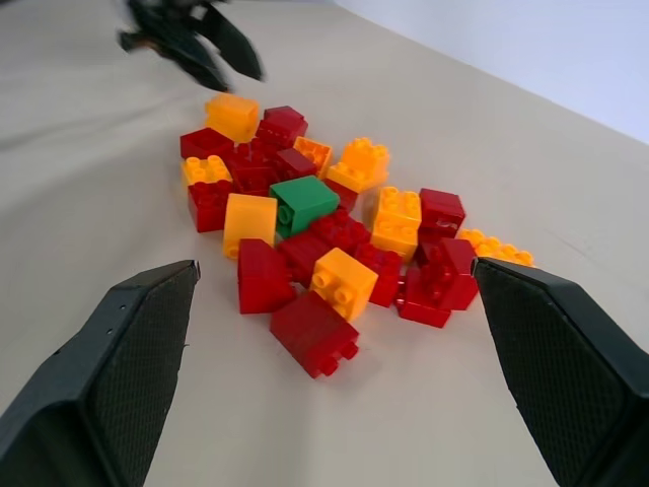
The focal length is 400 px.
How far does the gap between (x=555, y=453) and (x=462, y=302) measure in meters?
0.163

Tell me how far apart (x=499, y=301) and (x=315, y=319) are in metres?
0.129

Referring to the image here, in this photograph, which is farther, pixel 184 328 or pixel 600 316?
pixel 184 328

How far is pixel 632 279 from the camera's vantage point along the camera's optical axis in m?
0.298

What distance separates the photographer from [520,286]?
0.080 meters

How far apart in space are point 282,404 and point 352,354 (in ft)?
0.139

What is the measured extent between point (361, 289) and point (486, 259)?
11.8cm

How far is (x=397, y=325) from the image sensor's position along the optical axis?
23.5cm

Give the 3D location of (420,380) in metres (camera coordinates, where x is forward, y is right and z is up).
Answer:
(0.209, 0.053, -0.072)

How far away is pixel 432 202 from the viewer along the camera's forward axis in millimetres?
288

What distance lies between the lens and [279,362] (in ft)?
0.673

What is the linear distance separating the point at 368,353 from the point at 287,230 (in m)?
0.094

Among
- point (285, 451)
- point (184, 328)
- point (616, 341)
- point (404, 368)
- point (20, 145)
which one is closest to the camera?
point (616, 341)

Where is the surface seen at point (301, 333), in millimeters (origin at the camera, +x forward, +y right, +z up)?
(201, -9, -46)

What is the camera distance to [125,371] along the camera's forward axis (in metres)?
0.063

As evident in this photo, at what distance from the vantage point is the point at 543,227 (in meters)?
0.335

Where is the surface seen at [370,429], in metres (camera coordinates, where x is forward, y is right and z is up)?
(0.186, 0.024, -0.087)

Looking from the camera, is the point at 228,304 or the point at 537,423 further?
the point at 228,304

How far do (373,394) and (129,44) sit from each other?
29.9 cm

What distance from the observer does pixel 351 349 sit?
0.203 metres

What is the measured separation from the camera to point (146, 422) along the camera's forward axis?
0.071 m

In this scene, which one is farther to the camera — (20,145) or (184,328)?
(20,145)

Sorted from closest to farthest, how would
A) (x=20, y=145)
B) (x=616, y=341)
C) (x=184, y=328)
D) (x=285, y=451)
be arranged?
(x=616, y=341), (x=184, y=328), (x=285, y=451), (x=20, y=145)
